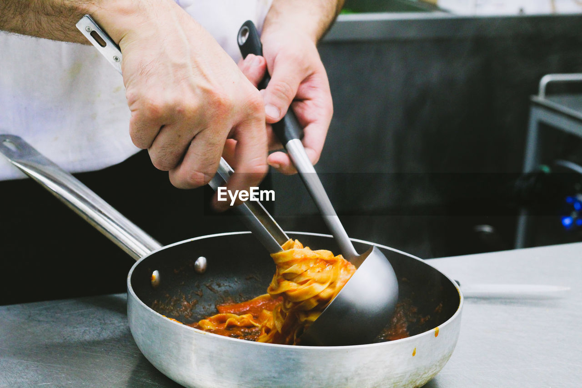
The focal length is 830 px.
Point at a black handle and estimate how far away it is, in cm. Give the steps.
Position in the image: (256, 48)
Opposite edges: (243, 22), (292, 139)
Size in pixels = sqrt((292 - 243)^2 + (139 - 22)^2) = 127 px
Physical size ≈ 12.0 cm
Distance = focal length * physical size / size in pixels = 830 * 12.0 / 127 = 78.4 cm
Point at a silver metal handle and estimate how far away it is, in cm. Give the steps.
Position in the image: (224, 170)
Opposite edges: (81, 18), (280, 249)
Size in pixels = sqrt((280 - 81)^2 + (249 - 18)^2) = 305 px
Physical size ≈ 24.2 cm
Distance = focal length * physical size / size in pixels = 830 * 24.2 / 305 = 65.9 cm
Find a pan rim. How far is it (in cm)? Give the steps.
Position in the image: (294, 347)
Opposite edges: (127, 284), (459, 310)
Size in pixels = sqrt((459 - 127)^2 + (310 - 284)^2) = 333 px
Physical size ≈ 23.8 cm
Distance = focal length * physical size / size in pixels = 830 * 23.8 / 333 = 59.3 cm
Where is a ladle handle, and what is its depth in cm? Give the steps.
Position in the image: (296, 149)
Opposite edges: (242, 25), (350, 259)
Size in pixels = sqrt((350 - 242)^2 + (259 - 25)^2) = 258 px
Physical size ≈ 22.3 cm
Distance = focal length * physical size / size in pixels = 830 * 22.3 / 258 = 71.7 cm
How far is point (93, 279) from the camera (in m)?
0.92
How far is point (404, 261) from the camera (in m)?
0.72
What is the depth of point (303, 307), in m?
0.65
